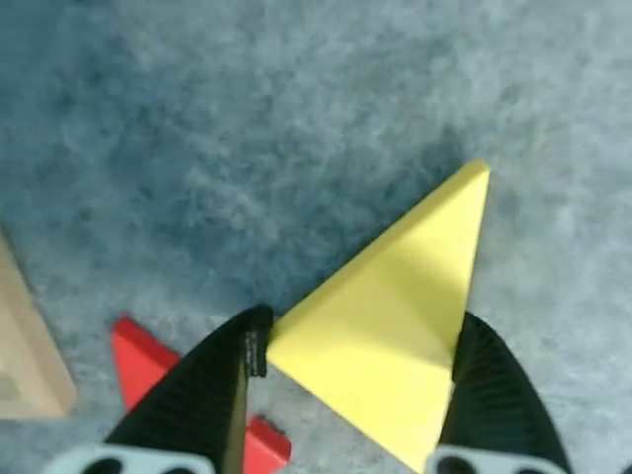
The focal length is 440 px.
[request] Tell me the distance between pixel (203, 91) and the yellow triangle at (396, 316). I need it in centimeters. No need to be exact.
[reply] 7
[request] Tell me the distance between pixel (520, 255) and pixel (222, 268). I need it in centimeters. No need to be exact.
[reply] 7
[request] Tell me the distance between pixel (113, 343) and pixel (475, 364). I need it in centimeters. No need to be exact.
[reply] 9
